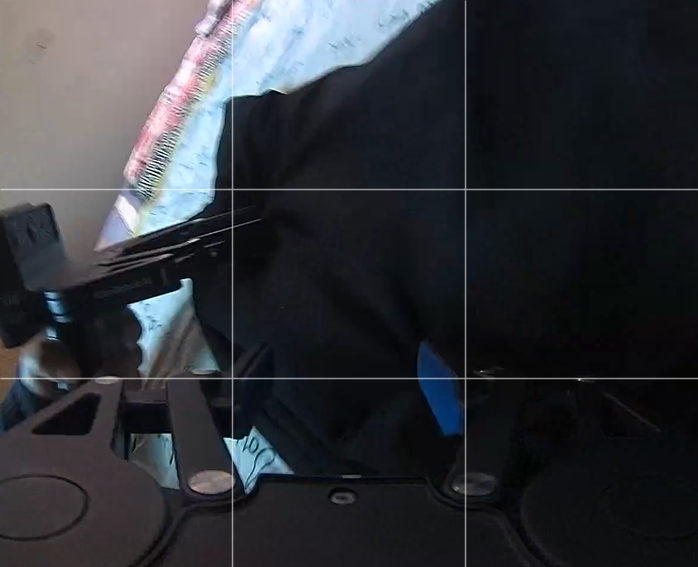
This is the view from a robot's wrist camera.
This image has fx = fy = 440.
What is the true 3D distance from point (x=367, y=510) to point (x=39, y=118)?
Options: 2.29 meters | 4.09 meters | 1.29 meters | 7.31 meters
2.29 meters

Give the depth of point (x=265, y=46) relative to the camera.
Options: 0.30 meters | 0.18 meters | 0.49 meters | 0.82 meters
0.49 meters

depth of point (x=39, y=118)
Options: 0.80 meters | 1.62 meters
1.62 meters

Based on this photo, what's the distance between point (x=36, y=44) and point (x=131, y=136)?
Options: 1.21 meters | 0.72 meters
0.72 meters

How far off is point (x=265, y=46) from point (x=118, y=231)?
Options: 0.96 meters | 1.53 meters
0.96 meters

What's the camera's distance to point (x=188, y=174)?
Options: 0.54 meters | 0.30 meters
0.54 meters

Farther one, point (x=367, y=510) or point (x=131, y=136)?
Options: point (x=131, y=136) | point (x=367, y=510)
point (x=131, y=136)

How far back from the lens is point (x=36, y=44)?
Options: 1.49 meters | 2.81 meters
1.49 meters

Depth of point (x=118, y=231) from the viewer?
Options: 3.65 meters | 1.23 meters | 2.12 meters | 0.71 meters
1.23 meters

